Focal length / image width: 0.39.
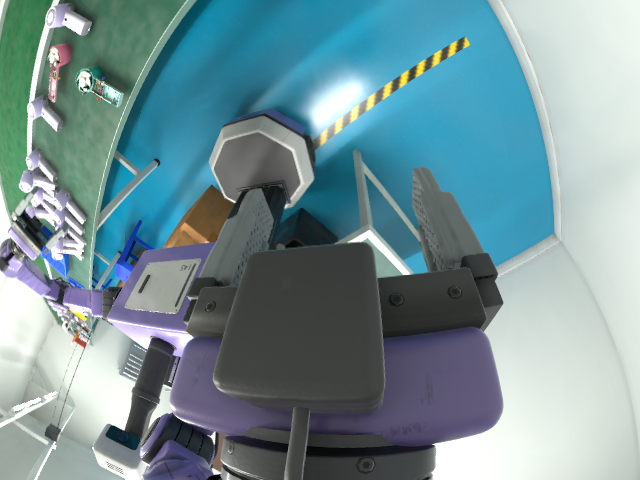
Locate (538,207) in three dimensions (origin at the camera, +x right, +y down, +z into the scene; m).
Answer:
(1.604, -0.239, 1.311)

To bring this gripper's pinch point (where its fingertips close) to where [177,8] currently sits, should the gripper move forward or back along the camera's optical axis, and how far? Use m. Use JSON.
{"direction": "forward", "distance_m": 0.103}

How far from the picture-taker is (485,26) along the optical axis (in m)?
0.660

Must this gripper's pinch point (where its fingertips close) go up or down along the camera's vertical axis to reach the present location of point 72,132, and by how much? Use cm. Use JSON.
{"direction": "up", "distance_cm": 28.3}

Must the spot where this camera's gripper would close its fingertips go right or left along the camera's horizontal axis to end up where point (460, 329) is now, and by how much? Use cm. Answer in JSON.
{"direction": "right", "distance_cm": 2.6}

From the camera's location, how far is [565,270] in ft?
4.083

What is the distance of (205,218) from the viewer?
1.269 m

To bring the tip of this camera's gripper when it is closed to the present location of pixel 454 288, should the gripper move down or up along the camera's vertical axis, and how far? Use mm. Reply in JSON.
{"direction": "down", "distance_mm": 43}

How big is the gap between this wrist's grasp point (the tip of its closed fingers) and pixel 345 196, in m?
1.299

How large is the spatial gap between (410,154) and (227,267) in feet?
4.277

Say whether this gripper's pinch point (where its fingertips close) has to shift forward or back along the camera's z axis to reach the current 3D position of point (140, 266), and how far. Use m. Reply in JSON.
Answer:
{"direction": "forward", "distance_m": 0.395}

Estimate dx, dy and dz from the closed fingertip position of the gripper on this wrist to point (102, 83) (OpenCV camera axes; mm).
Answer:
(-486, -313, 157)

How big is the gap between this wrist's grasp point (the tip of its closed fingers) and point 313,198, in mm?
1315

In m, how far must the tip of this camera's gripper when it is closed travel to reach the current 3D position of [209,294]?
0.102

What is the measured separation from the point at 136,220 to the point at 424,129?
2.169 metres

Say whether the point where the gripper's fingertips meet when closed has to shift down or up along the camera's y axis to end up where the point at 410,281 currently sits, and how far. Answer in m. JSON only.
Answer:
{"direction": "down", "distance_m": 0.041}

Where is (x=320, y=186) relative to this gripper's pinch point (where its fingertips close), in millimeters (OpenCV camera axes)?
(-9, -276, 1236)

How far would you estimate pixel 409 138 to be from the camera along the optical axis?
1144mm

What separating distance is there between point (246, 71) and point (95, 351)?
17.005 feet

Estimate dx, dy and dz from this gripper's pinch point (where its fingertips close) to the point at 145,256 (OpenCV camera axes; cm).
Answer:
(-50.4, 7.5, 42.3)
